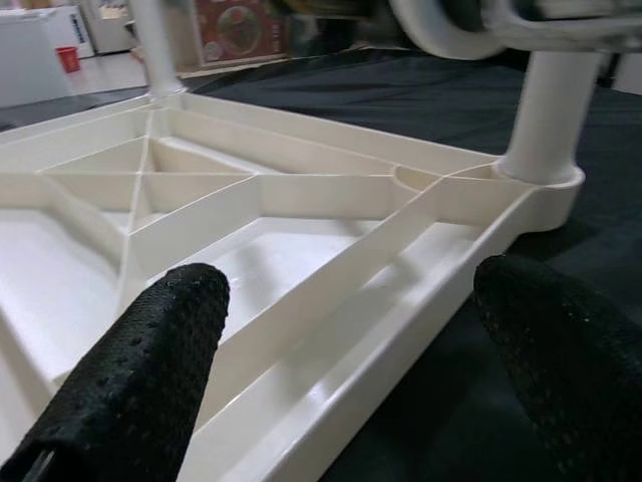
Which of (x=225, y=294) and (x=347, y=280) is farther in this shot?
(x=347, y=280)

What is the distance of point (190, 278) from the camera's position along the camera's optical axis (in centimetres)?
8.6

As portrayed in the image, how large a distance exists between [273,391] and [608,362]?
125mm

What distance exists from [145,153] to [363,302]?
0.26 m

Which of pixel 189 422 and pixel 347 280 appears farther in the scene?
pixel 347 280

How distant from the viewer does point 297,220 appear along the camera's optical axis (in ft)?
0.91

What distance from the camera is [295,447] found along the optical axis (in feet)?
0.37

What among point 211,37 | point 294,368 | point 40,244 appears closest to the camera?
point 294,368

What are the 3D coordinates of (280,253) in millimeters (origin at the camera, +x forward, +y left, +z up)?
(246, 25, -9)

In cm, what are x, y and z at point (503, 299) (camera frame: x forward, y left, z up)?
(9.0, -4.0, -1.3)

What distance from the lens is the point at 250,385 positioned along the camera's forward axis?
0.541 ft

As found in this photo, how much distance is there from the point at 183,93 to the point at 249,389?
1.403 feet

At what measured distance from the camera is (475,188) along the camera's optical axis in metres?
0.24

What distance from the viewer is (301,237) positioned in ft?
0.85

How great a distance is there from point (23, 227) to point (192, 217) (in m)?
0.15

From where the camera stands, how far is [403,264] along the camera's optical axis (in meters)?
0.22

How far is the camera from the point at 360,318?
191 mm

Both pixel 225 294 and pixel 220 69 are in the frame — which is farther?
pixel 220 69

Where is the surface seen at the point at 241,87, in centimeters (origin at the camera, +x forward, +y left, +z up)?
(82.4, 16.2, 30.6)

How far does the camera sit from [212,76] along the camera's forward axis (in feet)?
2.93

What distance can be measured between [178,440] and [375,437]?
0.10 meters

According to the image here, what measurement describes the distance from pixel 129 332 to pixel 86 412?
15 mm

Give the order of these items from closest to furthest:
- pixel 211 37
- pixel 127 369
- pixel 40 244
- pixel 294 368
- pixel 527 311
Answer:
1. pixel 127 369
2. pixel 527 311
3. pixel 294 368
4. pixel 40 244
5. pixel 211 37
